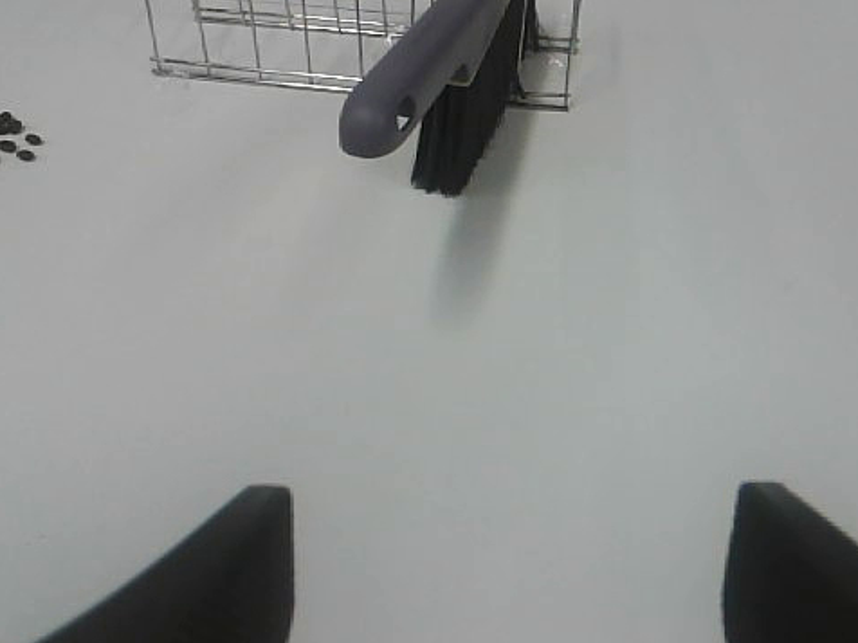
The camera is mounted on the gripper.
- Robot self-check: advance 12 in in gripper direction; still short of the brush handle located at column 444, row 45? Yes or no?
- Yes
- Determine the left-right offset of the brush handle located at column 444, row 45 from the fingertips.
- Left 2.6 cm
